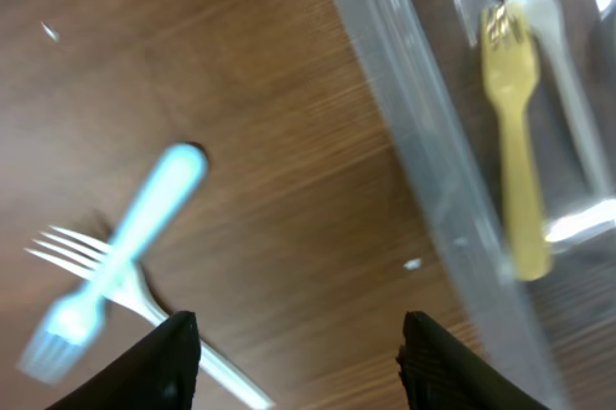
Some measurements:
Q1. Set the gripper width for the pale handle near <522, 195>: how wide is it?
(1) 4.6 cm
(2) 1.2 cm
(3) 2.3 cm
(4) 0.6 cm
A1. (3)

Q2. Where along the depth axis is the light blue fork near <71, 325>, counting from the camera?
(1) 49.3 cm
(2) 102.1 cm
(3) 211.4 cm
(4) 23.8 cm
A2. (4)

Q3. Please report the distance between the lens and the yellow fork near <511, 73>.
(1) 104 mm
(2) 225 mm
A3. (2)

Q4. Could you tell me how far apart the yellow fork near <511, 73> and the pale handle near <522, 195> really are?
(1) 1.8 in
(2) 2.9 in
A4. (2)

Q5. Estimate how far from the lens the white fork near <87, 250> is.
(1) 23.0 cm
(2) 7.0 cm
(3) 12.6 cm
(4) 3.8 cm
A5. (1)

